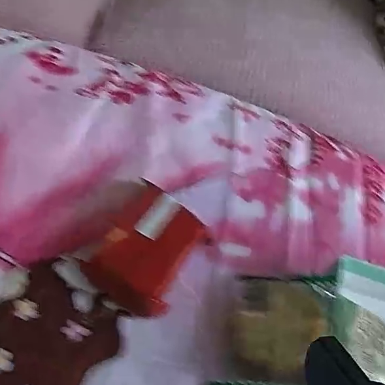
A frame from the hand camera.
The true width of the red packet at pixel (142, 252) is 0.045 m.
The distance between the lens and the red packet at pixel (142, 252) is 0.213 m.
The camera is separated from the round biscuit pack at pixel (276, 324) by 0.203 m.
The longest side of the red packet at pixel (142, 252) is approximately 0.066 m.
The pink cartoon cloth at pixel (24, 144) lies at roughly 0.262 m from the camera.
